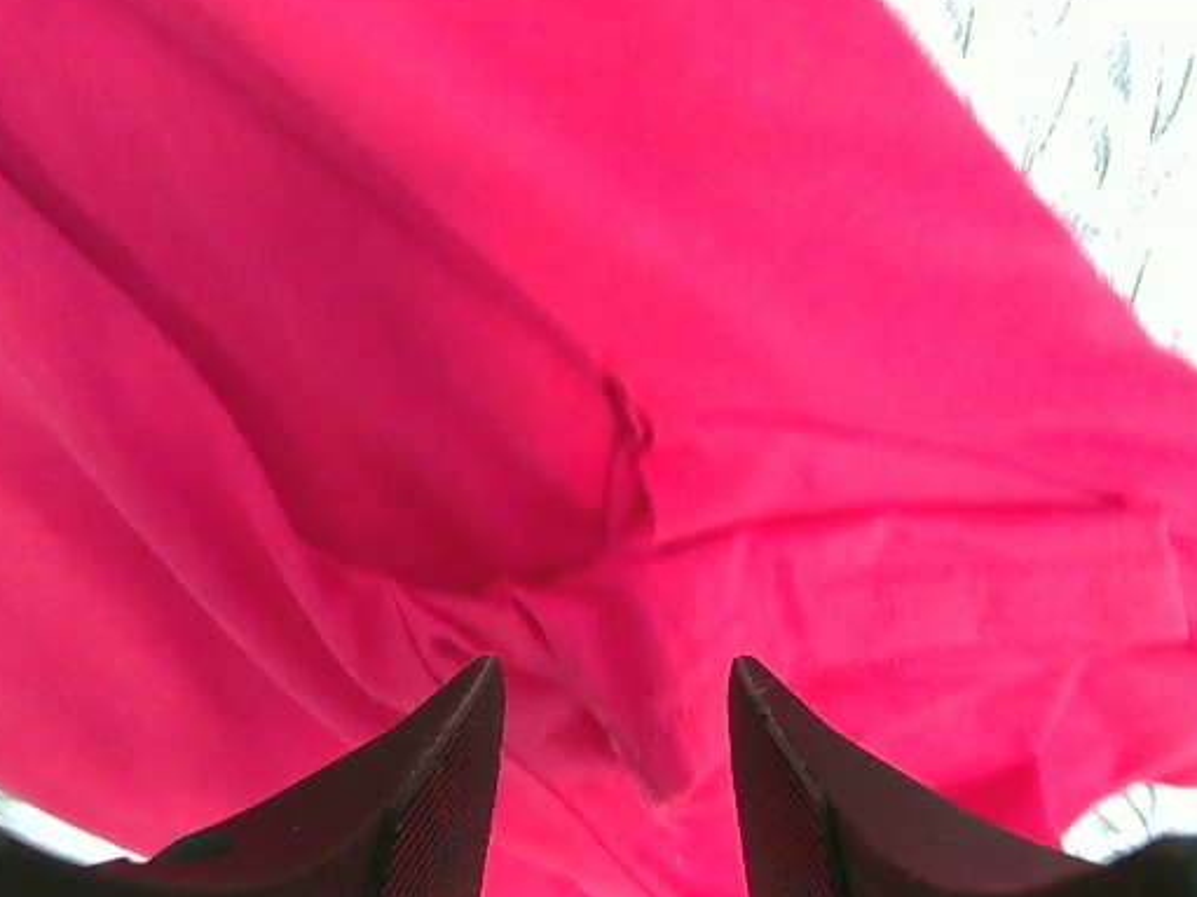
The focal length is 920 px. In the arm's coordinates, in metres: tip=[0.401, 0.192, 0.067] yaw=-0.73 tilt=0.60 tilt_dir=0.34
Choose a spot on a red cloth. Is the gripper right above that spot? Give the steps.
Red cloth: pixel (347, 340)
Going straight down, the gripper lands at: (552, 584)
Gap right in the picture ≈ -0.035 m
Gap up in the picture ≈ 0.049 m
Picture right, in the arm's axes = (cos(yaw), sin(yaw)) = (cos(-0.73), sin(-0.73)) = (0.745, -0.667)
Picture up, in the arm's axes = (-sin(yaw), cos(yaw)) = (0.667, 0.745)
Move = gap right × picture right + gap up × picture up = -0.035 × (0.745, -0.667) + 0.049 × (0.667, 0.745) = (0.007, 0.060) m
Target = tip + move = (0.401, 0.192) + (0.007, 0.060) = (0.408, 0.252) m
Distance to move = √(0.007² + 0.060²) = 0.060 m
Lined up (within 0.02 m)? 0.060 ≥ 0.02, so no
